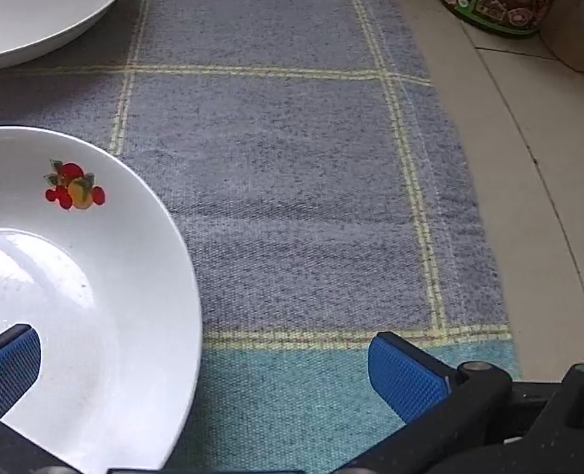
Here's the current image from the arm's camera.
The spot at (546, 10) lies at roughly 32.7 cm from the camera.
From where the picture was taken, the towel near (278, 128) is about 25.1 cm away.
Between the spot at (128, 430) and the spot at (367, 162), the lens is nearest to the spot at (128, 430).
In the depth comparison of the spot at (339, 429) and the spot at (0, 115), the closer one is the spot at (339, 429).
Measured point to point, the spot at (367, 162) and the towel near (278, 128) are 4.7 cm apart.
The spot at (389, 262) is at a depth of 21.9 cm.
